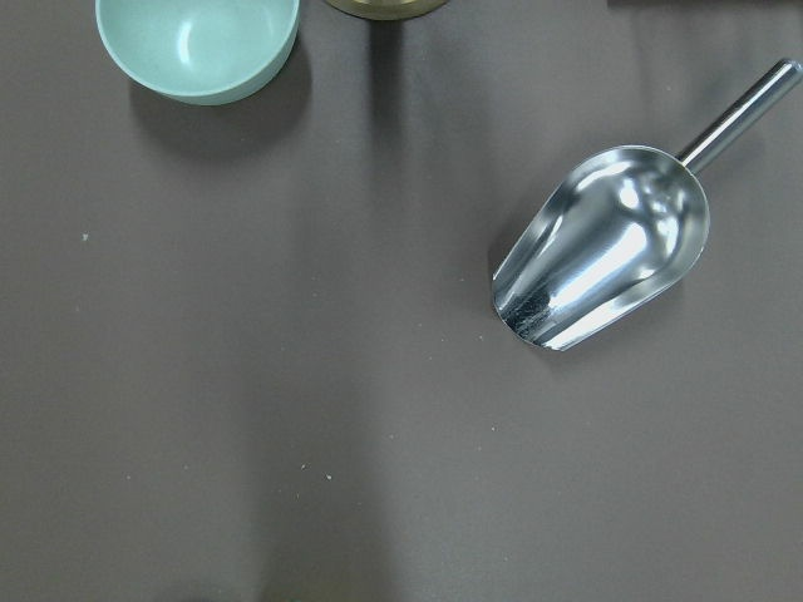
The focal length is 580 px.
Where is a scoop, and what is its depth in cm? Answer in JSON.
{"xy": [620, 231], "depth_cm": 38.4}
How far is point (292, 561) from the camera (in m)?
0.396
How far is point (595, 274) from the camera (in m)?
0.383
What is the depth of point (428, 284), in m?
0.409
